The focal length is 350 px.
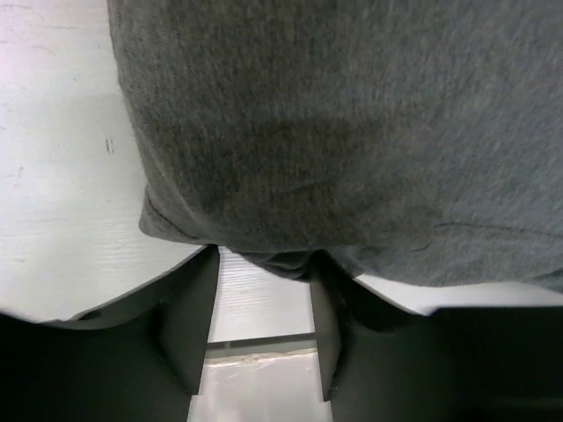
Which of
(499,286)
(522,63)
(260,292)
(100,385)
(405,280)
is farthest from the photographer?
(499,286)

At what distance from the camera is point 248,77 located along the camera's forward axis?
0.317 feet

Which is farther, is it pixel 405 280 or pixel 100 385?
pixel 405 280

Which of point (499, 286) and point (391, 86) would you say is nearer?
point (391, 86)

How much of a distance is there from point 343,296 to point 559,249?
0.116 metres

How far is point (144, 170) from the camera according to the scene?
13.1 centimetres

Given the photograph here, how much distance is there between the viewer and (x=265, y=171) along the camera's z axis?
0.114 metres

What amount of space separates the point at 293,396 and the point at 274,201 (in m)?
0.375

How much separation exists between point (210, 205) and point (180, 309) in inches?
1.58

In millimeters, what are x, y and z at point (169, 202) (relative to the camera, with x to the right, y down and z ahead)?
(-40, -4, 132)

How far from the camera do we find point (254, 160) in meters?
0.112

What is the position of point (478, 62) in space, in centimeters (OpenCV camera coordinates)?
(5.6, -4.2, 9.4)

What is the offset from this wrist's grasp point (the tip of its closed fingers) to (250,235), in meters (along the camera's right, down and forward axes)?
(-0.003, -0.009, -0.025)

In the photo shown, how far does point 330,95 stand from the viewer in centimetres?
10.0

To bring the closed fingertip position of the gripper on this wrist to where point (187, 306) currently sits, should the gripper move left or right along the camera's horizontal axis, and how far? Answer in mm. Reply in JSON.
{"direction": "left", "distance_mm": 19}

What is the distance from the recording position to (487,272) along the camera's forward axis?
0.151 m

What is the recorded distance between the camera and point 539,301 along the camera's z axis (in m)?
0.292

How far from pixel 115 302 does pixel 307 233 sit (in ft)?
0.220

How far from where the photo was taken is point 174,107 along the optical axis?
10.2 centimetres

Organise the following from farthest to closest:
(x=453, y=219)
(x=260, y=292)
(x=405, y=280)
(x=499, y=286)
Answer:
(x=499, y=286) → (x=260, y=292) → (x=405, y=280) → (x=453, y=219)

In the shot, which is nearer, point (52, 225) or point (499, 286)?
point (52, 225)

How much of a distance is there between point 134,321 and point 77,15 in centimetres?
8.9

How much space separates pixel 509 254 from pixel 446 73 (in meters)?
0.089

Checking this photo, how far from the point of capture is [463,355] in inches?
1.23

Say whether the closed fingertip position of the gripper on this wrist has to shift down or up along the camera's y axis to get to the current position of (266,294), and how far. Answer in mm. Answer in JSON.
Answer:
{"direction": "down", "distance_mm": 38}

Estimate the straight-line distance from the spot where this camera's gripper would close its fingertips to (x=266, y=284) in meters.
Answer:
0.080

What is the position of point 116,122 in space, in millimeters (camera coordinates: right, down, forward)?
(-58, -33, 125)
